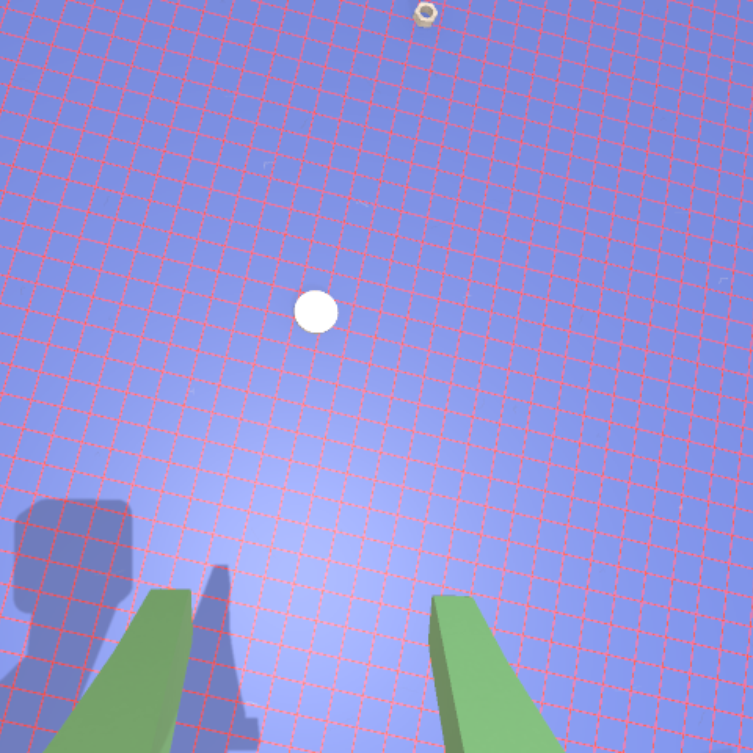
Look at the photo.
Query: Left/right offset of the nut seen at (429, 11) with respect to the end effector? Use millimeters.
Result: right by 51 millimeters
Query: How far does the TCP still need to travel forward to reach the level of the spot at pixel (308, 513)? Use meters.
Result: about 0.207 meters
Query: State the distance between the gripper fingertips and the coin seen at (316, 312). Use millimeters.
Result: about 258 millimeters
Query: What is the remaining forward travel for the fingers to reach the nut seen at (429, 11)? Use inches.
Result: about 13.6 inches
